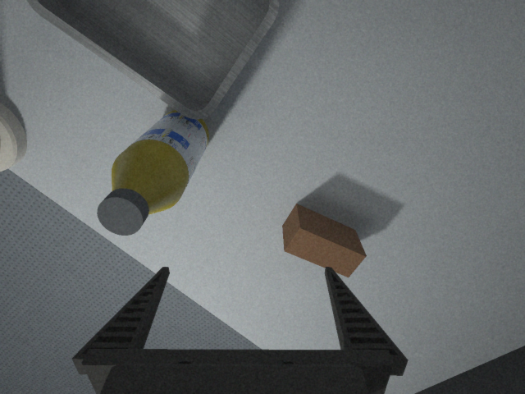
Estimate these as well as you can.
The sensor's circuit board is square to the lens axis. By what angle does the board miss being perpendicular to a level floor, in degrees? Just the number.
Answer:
62
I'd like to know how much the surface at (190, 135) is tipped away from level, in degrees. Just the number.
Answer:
90
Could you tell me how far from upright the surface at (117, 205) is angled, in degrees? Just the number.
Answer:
90
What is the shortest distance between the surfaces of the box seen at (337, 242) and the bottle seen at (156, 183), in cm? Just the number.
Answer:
13.5
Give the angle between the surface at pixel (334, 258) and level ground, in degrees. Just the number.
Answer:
0
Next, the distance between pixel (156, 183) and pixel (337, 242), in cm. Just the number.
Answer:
22.9
